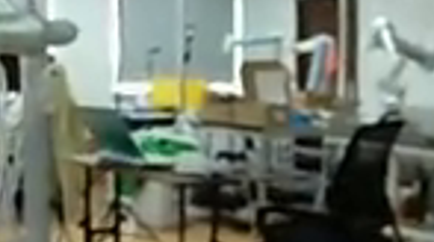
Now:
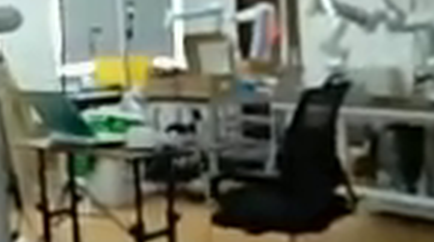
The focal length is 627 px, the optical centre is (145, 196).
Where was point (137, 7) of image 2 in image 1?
[197, 30]
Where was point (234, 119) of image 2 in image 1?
[287, 150]
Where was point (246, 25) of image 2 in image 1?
[305, 55]
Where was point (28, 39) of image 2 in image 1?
[86, 55]
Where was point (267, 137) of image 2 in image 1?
[318, 170]
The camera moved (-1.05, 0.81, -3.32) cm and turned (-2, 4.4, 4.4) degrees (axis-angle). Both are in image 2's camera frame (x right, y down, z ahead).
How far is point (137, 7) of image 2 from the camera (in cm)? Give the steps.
In image 1: (197, 30)
Lens distortion: too large to triangulate
Depth ≈ 514.3 cm
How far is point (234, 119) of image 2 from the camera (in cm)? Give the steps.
In image 1: (287, 150)
Lens distortion: small
Without the rotation = (287, 150) rotated by (2, -4.4, -4.4) degrees = (233, 120)
Shift in x = 233 − 234 = -1 px, too small to triangulate
Depth ≈ 485.9 cm
